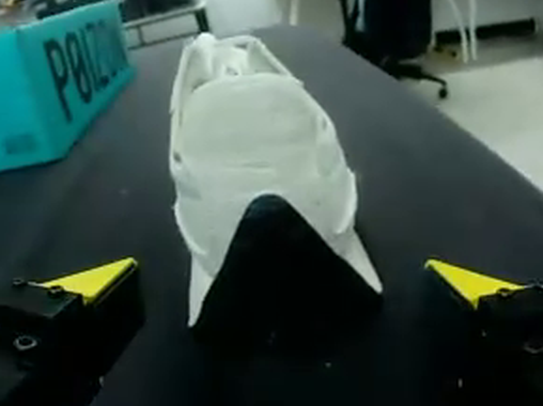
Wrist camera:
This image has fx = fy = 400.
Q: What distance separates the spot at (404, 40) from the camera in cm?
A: 208.2cm.
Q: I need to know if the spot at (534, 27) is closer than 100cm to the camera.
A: No.
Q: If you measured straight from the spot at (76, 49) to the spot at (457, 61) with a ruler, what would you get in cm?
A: 296.7cm.
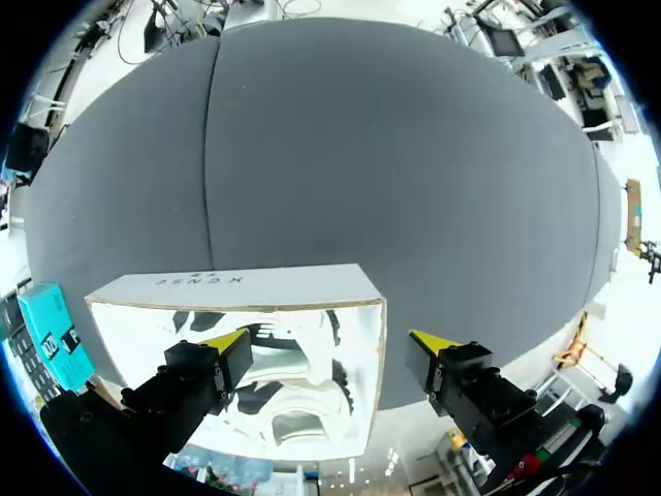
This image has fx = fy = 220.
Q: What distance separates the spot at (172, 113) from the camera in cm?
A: 19.5cm.
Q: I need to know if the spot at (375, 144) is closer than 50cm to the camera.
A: Yes.
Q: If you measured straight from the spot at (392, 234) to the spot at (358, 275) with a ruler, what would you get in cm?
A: 7.5cm.
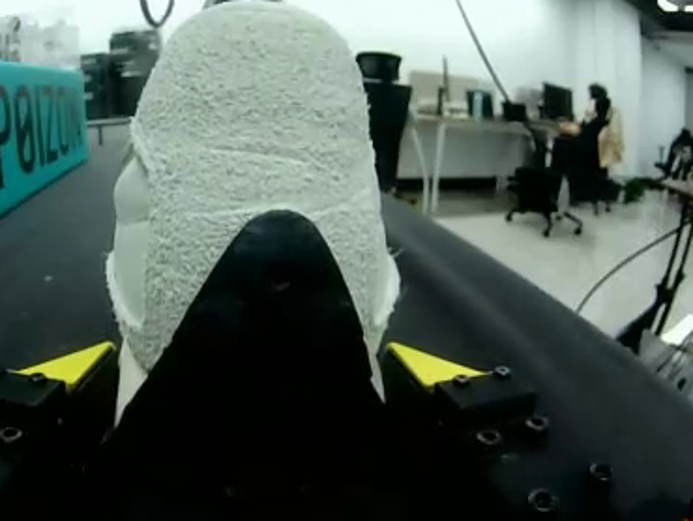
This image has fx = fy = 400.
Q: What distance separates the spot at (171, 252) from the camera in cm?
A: 8.5cm.
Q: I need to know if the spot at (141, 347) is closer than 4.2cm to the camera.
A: No.
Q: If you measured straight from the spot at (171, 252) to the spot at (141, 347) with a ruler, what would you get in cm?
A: 2.7cm.
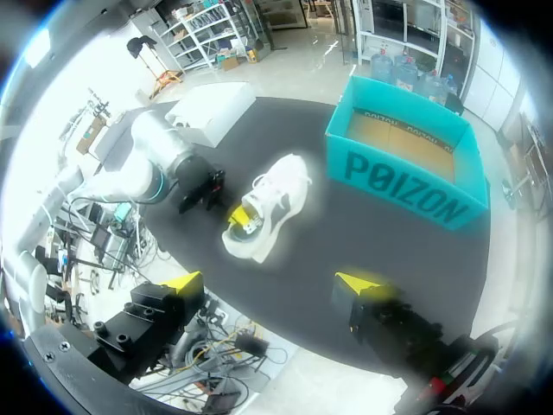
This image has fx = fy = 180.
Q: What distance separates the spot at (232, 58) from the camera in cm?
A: 243.6cm.
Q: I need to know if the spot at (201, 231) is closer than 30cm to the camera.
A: No.
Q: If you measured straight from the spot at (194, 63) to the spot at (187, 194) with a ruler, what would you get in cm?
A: 504.5cm.
